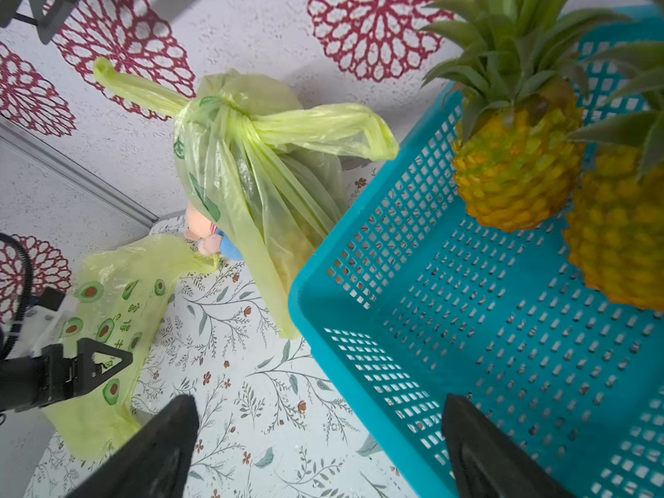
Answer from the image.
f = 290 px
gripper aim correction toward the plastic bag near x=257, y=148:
Left: 2.2 inches, up: 2.0 inches.
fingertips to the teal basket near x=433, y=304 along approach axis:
7.4 inches.
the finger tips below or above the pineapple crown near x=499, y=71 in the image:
Below.
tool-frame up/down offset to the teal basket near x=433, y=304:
Down: 3.8 inches.
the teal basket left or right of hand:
Right.
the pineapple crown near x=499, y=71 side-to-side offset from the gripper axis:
Right: 4.5 inches.
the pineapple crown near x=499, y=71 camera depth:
7.4 inches.
